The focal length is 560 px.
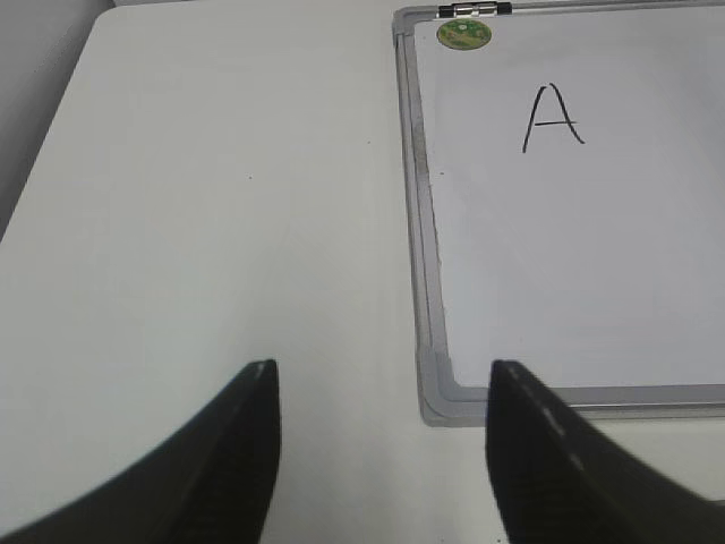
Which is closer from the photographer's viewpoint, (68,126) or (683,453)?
(683,453)

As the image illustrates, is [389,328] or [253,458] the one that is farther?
[389,328]

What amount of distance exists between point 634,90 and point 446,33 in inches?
7.62

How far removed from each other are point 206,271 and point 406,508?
0.719 feet

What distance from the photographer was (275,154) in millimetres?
493

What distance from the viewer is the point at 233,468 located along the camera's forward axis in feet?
0.29

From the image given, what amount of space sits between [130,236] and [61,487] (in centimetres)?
19.0

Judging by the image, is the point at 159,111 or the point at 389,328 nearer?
the point at 389,328

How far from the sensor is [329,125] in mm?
513

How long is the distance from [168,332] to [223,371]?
53mm

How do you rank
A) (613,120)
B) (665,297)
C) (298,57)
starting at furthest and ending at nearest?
(298,57), (613,120), (665,297)

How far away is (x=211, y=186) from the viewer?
473 millimetres

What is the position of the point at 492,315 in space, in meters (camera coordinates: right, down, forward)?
(0.088, 0.042, 0.380)

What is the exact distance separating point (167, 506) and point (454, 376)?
0.30 metres

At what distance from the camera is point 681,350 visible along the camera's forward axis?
0.36m

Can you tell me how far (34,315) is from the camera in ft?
1.32

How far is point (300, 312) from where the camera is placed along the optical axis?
394 mm

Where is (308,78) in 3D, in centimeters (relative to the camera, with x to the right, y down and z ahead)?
(-5.4, -17.4, 55.7)

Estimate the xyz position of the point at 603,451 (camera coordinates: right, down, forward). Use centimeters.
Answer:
(3.5, 2.9, 8.2)

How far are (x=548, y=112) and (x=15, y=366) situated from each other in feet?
1.52

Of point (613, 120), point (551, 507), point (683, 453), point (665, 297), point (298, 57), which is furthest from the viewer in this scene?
point (298, 57)

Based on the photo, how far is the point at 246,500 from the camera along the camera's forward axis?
0.10 meters

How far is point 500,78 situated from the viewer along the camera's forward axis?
534 millimetres
